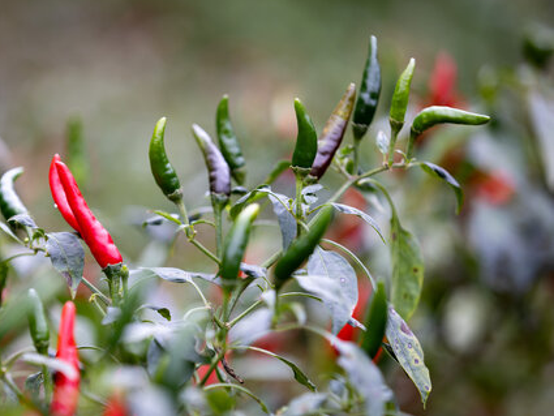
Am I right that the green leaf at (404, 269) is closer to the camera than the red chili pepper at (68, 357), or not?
No
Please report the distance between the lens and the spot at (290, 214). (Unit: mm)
356 millimeters
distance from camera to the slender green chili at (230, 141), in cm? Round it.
39 centimeters
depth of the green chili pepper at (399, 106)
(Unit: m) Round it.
0.37 meters
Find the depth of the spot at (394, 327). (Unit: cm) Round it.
35 centimeters
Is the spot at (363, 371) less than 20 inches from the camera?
Yes
